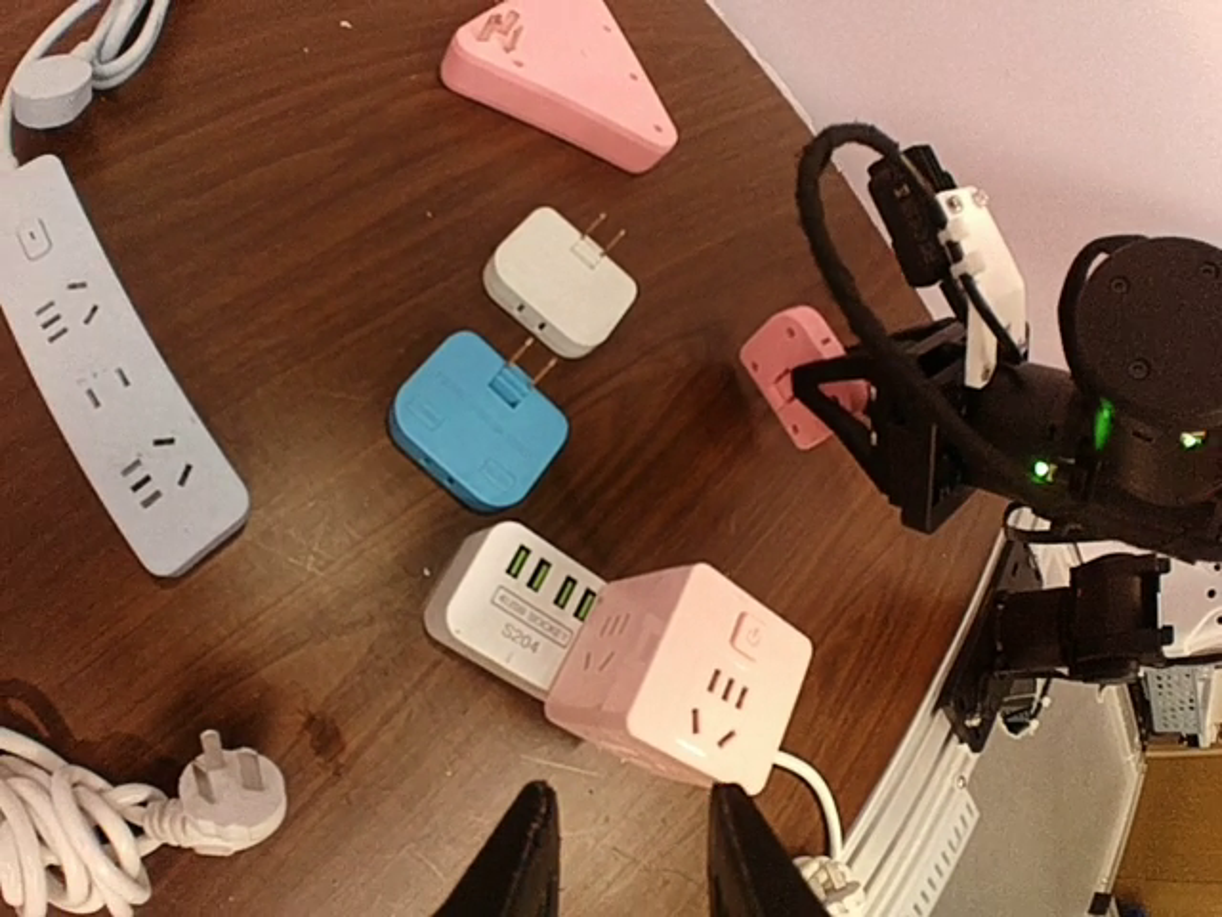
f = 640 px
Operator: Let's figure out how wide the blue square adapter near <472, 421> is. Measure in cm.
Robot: about 6.5 cm
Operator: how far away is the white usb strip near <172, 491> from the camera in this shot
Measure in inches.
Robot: about 6.8 in
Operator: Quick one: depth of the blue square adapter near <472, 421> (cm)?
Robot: about 24.6 cm
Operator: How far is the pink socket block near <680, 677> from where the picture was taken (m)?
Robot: about 0.184 m
